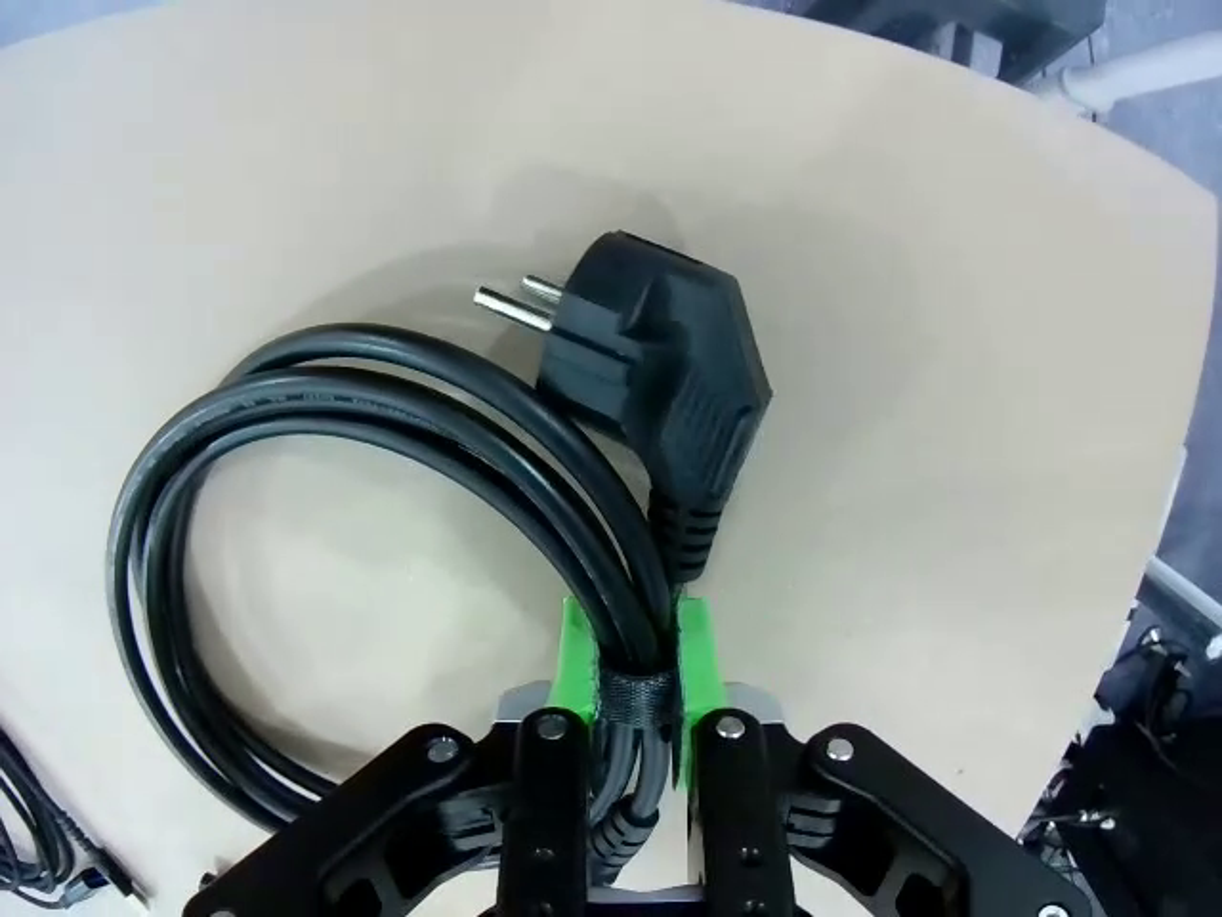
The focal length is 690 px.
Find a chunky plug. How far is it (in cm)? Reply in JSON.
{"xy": [652, 354], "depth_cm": 12.5}
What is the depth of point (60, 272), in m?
0.14
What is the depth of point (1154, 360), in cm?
13.7
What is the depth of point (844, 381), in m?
0.14
